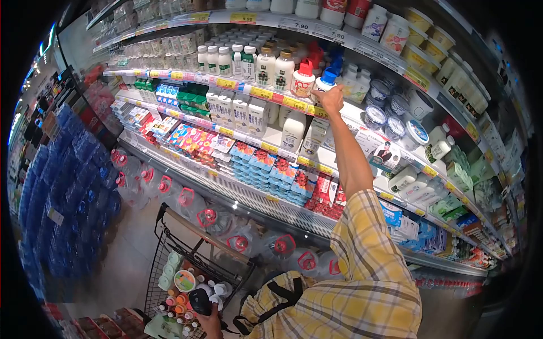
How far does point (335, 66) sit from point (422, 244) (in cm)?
153.0

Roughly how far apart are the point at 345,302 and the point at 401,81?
3.077 feet

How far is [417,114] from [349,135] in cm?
44.9

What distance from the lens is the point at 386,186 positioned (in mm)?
857

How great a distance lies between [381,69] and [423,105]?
293mm

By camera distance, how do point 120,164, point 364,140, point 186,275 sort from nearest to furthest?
1. point 364,140
2. point 186,275
3. point 120,164

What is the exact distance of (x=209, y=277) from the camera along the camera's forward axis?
78.7cm

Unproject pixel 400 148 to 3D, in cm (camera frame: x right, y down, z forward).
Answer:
(50.6, -10.9, 54.8)

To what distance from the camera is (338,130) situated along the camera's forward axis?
1.346 ft

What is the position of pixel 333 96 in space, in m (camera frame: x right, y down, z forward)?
(0.182, -0.244, 0.467)

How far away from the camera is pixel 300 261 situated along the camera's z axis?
1021 mm

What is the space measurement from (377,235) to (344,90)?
1.834ft

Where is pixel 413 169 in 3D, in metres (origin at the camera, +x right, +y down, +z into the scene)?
(0.702, -0.032, 0.663)

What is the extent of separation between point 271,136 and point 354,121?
440mm

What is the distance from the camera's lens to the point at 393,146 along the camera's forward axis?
527 mm

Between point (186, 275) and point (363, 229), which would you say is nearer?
point (363, 229)

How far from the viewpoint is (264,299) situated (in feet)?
1.425

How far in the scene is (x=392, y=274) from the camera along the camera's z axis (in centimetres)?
15.6

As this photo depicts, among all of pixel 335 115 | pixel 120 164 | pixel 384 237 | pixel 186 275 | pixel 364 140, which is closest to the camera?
pixel 384 237

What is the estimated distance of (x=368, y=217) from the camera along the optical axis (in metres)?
0.246

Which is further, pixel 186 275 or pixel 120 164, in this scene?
pixel 120 164

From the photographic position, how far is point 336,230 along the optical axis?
317mm

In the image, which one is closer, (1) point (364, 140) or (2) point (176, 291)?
(1) point (364, 140)
